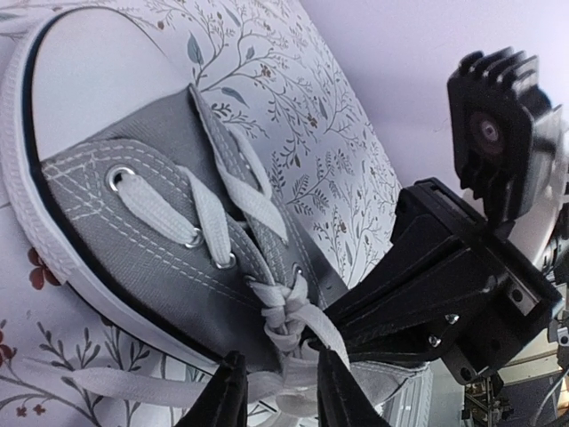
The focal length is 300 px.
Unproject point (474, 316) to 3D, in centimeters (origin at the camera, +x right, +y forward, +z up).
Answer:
(8.3, 10.7, -4.6)

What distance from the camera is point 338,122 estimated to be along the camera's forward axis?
0.379 m

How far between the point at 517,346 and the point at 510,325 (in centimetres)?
1.1

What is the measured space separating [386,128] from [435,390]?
0.497 m

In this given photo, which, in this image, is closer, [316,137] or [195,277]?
[195,277]

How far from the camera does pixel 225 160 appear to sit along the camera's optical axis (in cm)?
10.1

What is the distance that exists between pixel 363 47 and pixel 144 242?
21.84 inches

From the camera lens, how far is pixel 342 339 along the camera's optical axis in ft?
0.331

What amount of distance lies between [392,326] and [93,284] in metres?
0.106

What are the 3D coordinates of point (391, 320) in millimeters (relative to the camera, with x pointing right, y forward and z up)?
(41, 104, -42)

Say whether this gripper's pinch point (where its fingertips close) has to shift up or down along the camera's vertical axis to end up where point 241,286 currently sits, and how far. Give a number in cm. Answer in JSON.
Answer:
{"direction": "up", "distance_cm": 2.2}

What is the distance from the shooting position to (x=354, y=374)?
0.467 feet

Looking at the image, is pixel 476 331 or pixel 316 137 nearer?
pixel 476 331

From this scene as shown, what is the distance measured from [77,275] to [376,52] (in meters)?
0.577

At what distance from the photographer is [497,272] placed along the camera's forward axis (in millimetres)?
100

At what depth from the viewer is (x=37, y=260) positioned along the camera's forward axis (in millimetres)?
82

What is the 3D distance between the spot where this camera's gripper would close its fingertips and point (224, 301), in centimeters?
3.2

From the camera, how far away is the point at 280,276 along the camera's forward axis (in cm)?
10.7

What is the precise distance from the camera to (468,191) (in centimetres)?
13.2

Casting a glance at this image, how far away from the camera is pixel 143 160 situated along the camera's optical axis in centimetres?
8.4

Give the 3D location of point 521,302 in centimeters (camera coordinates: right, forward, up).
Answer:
(10.3, 9.8, -4.0)

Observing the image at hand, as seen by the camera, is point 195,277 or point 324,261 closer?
point 195,277

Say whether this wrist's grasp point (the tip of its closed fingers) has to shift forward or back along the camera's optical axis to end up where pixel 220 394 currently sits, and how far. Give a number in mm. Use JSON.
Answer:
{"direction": "back", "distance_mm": 27}

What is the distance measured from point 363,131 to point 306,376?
43.0 cm

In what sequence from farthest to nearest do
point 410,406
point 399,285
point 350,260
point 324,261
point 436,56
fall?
point 436,56
point 410,406
point 350,260
point 324,261
point 399,285

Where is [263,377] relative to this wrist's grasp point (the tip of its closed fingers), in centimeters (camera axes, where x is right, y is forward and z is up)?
(-0.7, 1.2, -1.3)

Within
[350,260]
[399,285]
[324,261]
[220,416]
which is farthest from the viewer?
[350,260]
